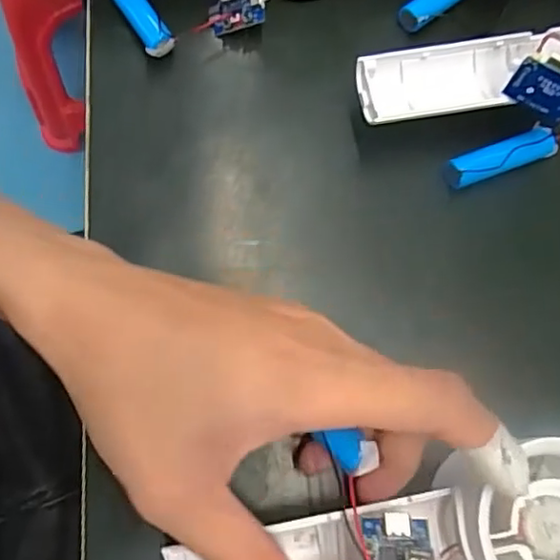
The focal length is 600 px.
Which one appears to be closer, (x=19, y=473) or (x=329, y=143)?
(x=329, y=143)

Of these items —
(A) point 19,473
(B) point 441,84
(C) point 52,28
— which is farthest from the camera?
(C) point 52,28

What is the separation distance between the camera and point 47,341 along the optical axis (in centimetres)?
19.1

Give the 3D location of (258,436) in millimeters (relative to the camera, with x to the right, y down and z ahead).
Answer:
(-7, 46, 184)

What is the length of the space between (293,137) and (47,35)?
734mm

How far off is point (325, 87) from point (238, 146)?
0.053 metres

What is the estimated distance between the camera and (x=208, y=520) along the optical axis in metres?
0.187

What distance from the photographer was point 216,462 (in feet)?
0.606

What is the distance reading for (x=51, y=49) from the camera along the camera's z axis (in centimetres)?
88.8

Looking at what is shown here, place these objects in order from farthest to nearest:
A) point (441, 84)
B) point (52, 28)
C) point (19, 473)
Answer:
point (52, 28) > point (19, 473) > point (441, 84)

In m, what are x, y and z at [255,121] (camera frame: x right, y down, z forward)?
(-0.013, -0.080, 0.299)

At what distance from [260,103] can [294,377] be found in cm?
16.8

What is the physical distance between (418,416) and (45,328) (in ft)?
0.390

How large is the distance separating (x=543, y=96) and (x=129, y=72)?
0.643 feet

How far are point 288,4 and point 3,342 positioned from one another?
298 millimetres

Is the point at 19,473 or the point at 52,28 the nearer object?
the point at 19,473

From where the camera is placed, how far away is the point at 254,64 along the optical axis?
30.9 cm

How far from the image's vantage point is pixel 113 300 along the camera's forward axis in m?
0.192

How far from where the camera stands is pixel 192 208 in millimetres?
305

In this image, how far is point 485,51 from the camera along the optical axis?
286mm

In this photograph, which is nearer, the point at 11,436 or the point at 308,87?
the point at 308,87

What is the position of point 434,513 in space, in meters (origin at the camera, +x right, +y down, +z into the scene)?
(0.055, 0.084, 0.234)

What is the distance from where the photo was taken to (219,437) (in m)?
0.183
